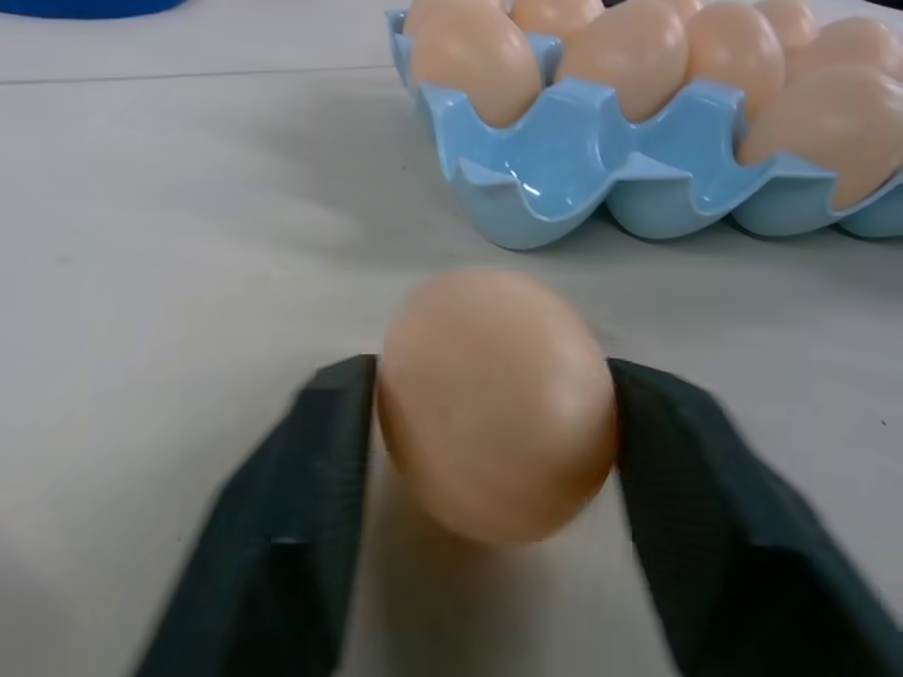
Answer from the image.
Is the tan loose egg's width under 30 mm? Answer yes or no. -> no
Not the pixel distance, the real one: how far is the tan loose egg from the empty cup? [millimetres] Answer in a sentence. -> From the tan loose egg to the empty cup it is 89 mm.
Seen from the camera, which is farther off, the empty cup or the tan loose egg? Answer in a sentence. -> Between the empty cup and the tan loose egg, the object deeper in the scene is the empty cup.
